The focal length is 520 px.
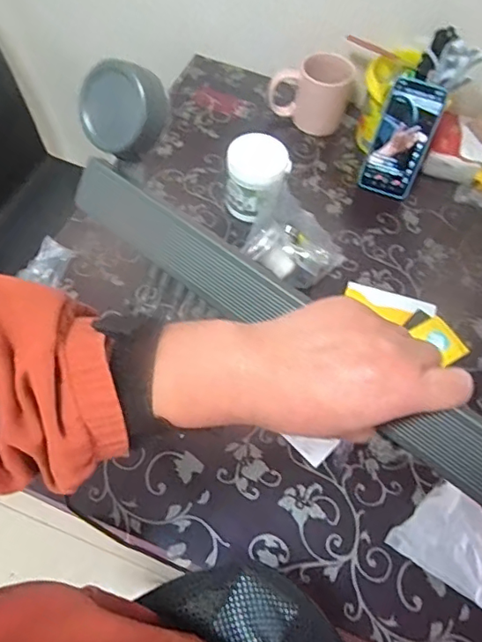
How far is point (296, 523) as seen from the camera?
585mm

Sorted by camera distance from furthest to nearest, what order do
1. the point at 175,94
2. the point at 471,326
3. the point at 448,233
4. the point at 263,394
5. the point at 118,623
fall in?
1. the point at 175,94
2. the point at 448,233
3. the point at 471,326
4. the point at 118,623
5. the point at 263,394

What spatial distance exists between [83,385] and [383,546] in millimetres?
468

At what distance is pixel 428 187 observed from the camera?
863 mm

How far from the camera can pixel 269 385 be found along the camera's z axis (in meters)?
0.261

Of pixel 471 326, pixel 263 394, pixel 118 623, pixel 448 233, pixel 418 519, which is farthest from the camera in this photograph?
pixel 448 233

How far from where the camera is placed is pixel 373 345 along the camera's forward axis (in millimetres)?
272

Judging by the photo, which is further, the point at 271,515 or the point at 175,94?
the point at 175,94

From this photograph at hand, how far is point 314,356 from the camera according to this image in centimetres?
26.8

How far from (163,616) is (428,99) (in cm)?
72.3

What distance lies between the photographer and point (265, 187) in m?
0.729

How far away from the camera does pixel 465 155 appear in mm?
833

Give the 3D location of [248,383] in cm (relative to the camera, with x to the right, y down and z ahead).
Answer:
(0.3, 3.1, 25.9)

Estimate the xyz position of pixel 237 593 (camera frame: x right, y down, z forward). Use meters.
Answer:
(-0.003, 0.193, 0.374)

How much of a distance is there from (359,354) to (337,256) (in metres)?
0.508

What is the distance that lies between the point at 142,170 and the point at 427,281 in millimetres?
465

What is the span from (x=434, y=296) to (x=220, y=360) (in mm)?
570

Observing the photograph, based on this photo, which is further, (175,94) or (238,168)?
(175,94)

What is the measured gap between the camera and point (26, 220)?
3.665 ft

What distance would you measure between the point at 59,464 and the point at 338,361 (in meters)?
0.142

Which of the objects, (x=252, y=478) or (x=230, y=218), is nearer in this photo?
(x=252, y=478)

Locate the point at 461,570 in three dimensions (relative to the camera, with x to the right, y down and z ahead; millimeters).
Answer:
(228, 258, 548)

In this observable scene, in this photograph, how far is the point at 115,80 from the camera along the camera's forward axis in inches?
13.12
